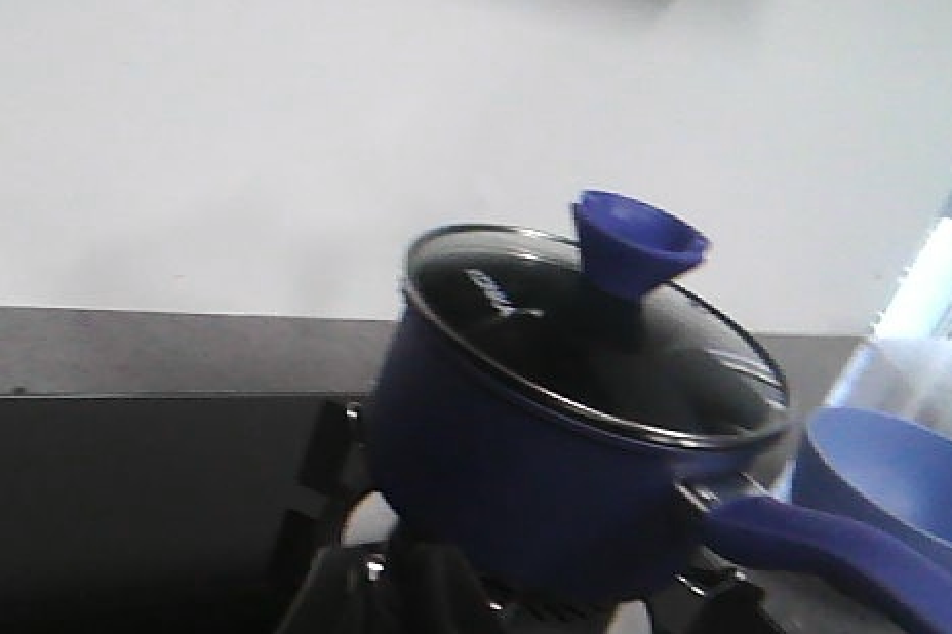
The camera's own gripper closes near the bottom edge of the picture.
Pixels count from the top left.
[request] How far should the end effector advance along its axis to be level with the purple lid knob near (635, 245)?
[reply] roughly 25.9 centimeters
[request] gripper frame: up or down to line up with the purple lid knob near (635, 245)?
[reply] down
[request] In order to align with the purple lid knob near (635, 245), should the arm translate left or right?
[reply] right
